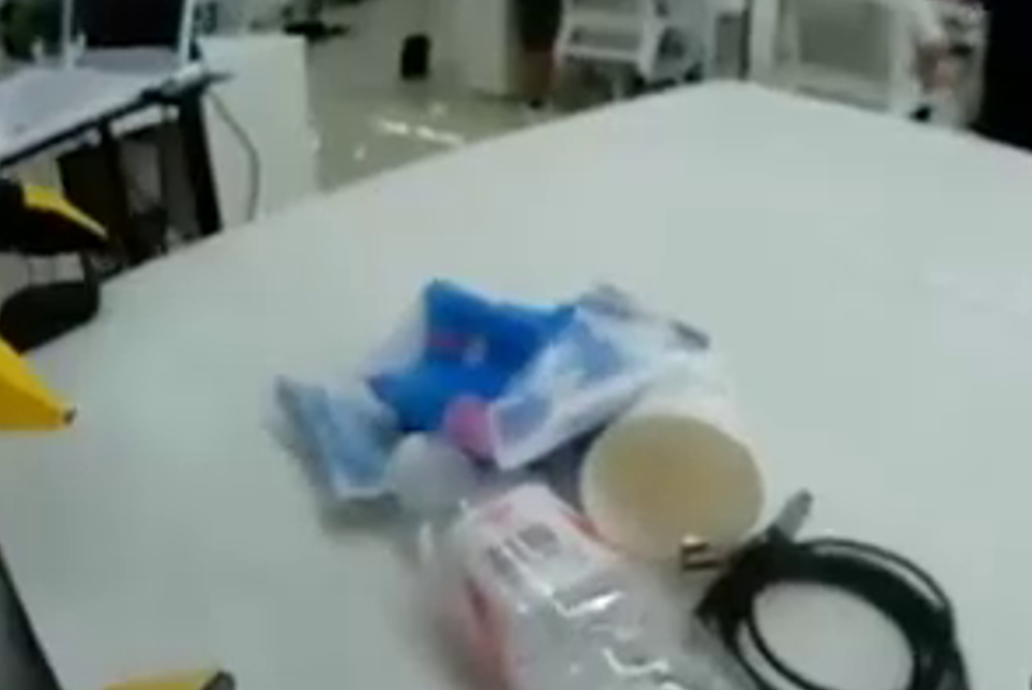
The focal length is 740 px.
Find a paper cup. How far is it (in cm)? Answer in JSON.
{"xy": [666, 478], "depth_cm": 28.8}
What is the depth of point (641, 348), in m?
0.298
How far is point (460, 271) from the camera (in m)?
0.536
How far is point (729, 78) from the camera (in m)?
3.636
